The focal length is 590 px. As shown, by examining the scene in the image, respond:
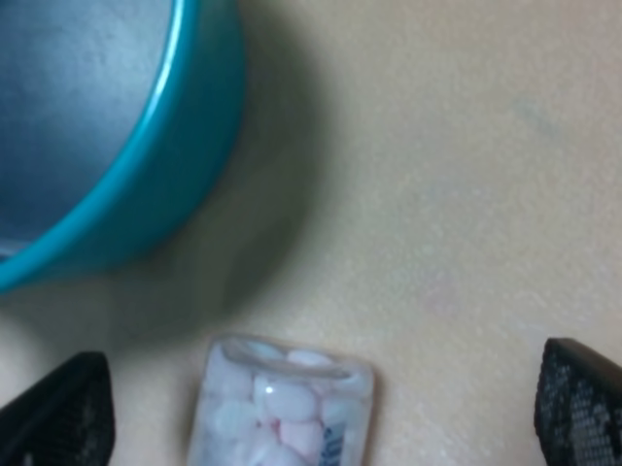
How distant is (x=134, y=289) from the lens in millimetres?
149

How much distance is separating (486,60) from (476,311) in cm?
6.0

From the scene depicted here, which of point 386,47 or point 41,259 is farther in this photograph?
point 386,47

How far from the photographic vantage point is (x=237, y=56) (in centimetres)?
13.5

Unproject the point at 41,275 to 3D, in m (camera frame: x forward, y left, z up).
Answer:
(0.091, 0.042, -0.006)

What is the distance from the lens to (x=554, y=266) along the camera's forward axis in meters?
0.14

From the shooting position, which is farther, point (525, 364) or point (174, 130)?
point (525, 364)

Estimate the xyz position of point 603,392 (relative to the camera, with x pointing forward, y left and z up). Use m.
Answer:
(0.094, -0.045, -0.025)

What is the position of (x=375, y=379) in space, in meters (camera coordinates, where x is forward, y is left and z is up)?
(0.145, -0.015, -0.036)

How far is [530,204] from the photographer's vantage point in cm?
14.3

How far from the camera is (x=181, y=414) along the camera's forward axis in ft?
0.49

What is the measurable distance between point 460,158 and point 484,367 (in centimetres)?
5.1

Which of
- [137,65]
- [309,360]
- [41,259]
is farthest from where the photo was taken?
[137,65]

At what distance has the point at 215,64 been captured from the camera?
0.11 metres

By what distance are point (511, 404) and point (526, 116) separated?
69 mm

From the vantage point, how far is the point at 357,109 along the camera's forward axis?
14.6cm

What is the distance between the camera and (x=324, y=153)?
14.6 centimetres

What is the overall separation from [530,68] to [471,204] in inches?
1.38

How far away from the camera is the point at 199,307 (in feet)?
0.48

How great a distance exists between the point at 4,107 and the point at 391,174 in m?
0.10

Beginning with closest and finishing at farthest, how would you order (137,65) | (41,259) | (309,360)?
(41,259) → (309,360) → (137,65)

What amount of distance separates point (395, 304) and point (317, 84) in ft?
0.19

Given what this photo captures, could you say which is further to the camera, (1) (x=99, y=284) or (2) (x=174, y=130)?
(1) (x=99, y=284)
